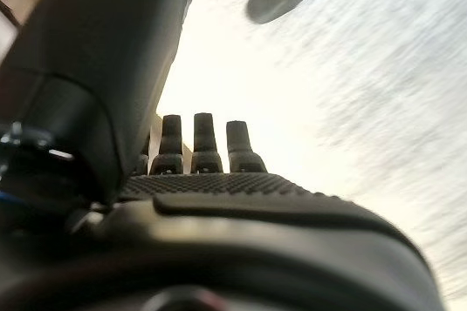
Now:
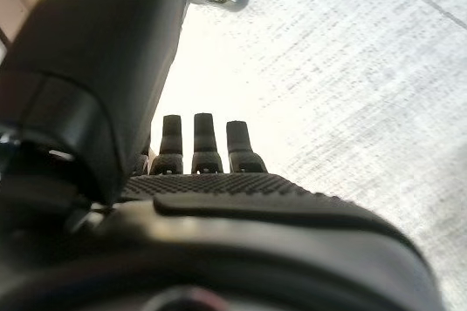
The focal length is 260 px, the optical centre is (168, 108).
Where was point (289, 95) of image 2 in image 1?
[307, 52]
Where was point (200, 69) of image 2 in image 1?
[211, 45]
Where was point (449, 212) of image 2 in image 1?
out of view
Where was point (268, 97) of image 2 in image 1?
[285, 59]
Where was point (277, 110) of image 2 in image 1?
[297, 71]
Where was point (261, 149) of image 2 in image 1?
[287, 115]
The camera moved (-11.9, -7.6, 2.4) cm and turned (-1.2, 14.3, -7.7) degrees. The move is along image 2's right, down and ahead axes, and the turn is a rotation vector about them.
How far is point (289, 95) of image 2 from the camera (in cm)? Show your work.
Match in image 1: (307, 52)
Lens distortion: small
With the camera's turn undone = (307, 52) rotated by (1.2, -14.3, 7.7) degrees = (238, 65)
Parallax in x = 238 - 289 = -51 px
Pixels from centre = 238 - 168 = 70 px
Depth = (focal length * move right - pixels from centre * move ahead) / parallax = (260 * (-11.9) - 70 * 2.4) / (-51) = (-3094 - 168) / (-51) = -3262 / (-51) = 64.0 cm
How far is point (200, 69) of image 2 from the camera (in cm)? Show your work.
Match in image 1: (211, 45)
Lens distortion: small
With the camera's turn undone = (211, 45) rotated by (1.2, -14.3, 7.7) degrees = (154, 42)
Parallax in x = 154 - 200 = -46 px
Pixels from centre = 154 - 168 = -14 px
Depth = (focal length * move right - pixels from centre * move ahead) / parallax = (260 * (-11.9) - (-14) * 2.4) / (-46) = (-3094 - (-33.6)) / (-46) = -3060.4 / (-46) = 66.5 cm
